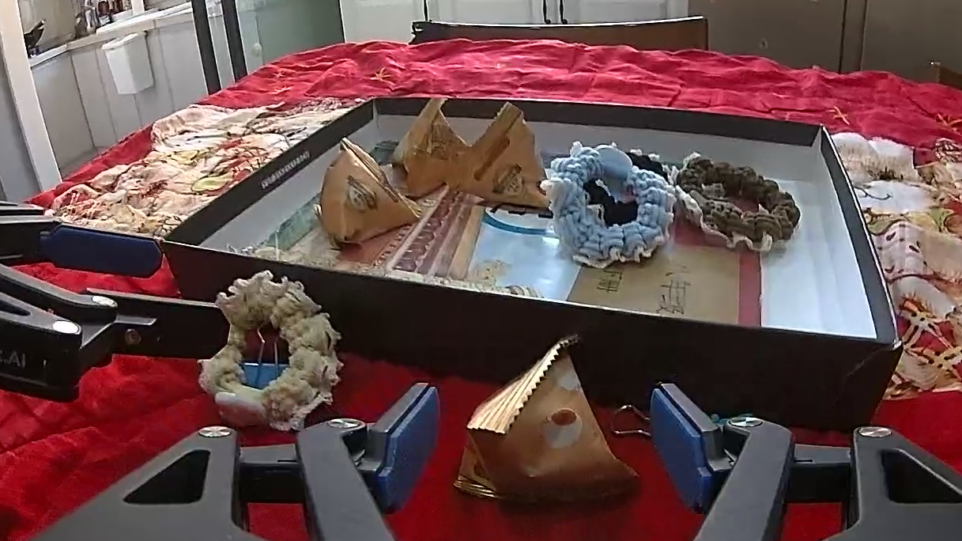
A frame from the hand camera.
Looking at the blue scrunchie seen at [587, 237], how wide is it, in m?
About 0.060 m.
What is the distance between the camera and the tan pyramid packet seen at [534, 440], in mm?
About 156 mm.
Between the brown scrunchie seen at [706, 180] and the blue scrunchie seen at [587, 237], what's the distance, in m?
About 0.090 m.
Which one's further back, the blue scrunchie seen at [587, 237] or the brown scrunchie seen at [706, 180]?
The brown scrunchie.
